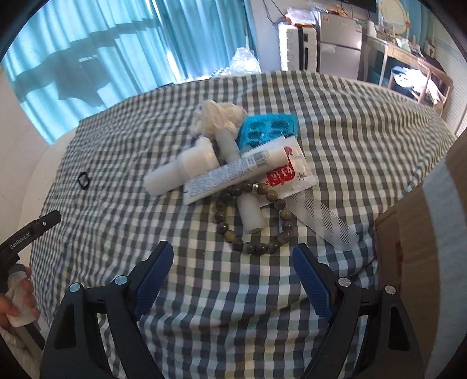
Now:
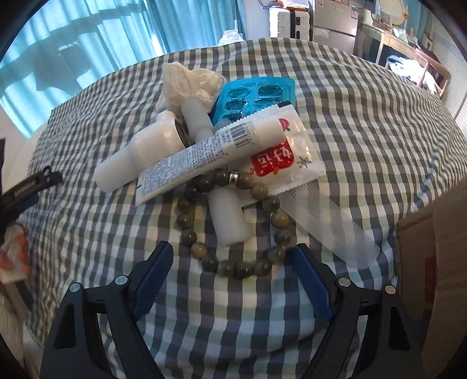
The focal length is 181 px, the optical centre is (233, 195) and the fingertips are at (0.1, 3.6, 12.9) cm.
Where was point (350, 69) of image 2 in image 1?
[345, 97]
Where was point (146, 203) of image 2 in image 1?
[189, 204]
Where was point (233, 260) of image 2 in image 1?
[253, 243]
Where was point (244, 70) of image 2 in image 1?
[259, 101]
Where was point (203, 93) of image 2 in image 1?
[231, 124]
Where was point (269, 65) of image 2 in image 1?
[279, 97]
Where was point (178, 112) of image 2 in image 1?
[212, 138]
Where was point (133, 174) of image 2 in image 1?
[179, 183]
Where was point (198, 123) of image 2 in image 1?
[229, 148]
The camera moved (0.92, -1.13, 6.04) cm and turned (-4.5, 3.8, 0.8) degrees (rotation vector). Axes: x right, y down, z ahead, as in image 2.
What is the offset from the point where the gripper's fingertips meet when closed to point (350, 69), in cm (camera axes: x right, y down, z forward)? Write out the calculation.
In image 1: (345, 97)
Lens distortion: too large to triangulate
Depth by eye ≈ 16.0 cm
Right of the camera ≈ 15.9 cm
Down from the camera ≈ -17.2 cm
Offset = (right, down, depth) - fingertips = (15.9, -17.2, 16.0) - (0.1, 3.6, 12.9) = (15.8, -20.8, 3.1) cm
Would closing now pinch that exact spot? no
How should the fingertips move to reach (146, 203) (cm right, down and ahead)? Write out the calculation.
In image 1: (189, 204)
Lens distortion: too large to triangulate
Depth by eye ≈ 14.3 cm
Right of the camera ≈ -7.5 cm
Down from the camera ≈ 0.6 cm
Offset = (right, down, depth) - fingertips = (-7.5, 0.6, 14.3) - (0.1, 3.6, 12.9) = (-7.6, -3.0, 1.4) cm
Would closing now pinch that exact spot? no
